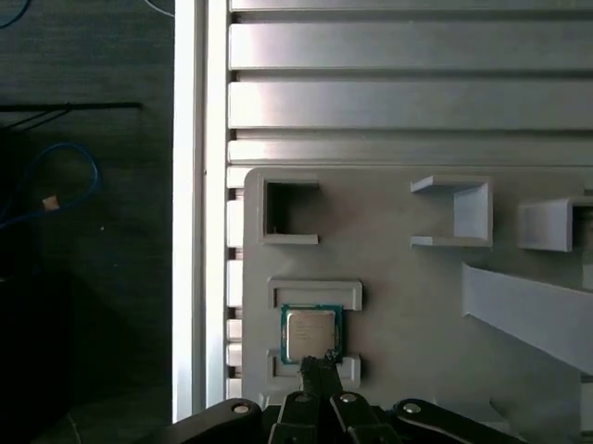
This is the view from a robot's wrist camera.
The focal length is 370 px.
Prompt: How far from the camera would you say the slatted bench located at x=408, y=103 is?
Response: 243 millimetres.

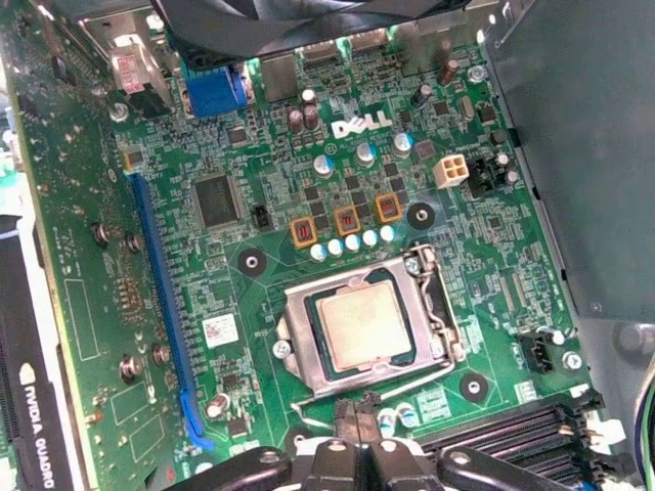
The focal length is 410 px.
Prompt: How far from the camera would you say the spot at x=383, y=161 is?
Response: 178 millimetres.

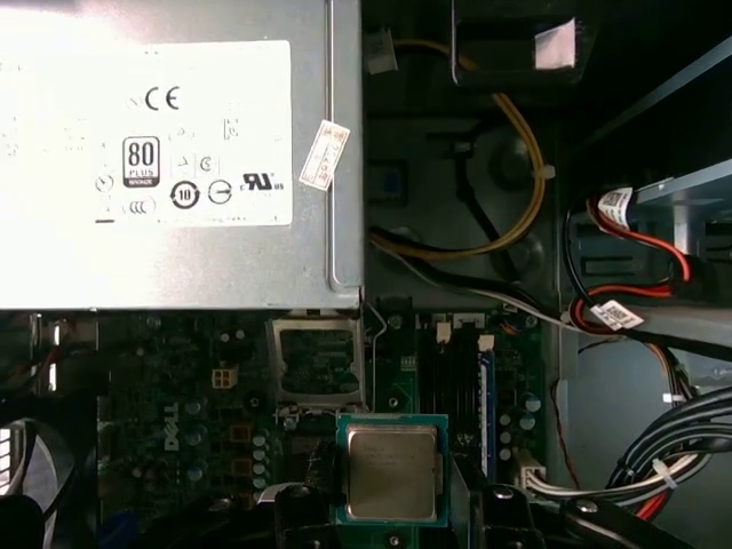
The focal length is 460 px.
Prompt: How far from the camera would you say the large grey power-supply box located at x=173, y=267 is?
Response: 105 millimetres.

